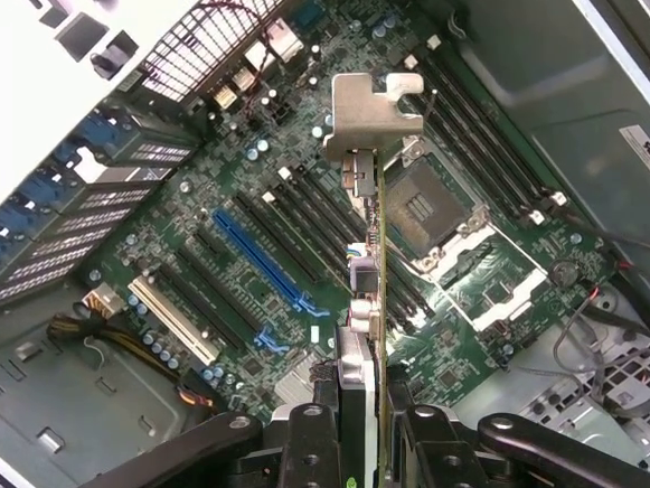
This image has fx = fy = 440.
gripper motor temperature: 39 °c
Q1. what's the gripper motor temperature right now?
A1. the gripper motor is at 39 °c.

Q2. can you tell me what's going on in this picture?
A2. a black gripper is holding an expansion card with a metal bracket above a green circuit board inside an open computer case.

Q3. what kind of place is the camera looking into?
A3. inside an open computer case

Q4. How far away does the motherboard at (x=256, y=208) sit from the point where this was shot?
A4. 331 mm

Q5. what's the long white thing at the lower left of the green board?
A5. a white expansion slot

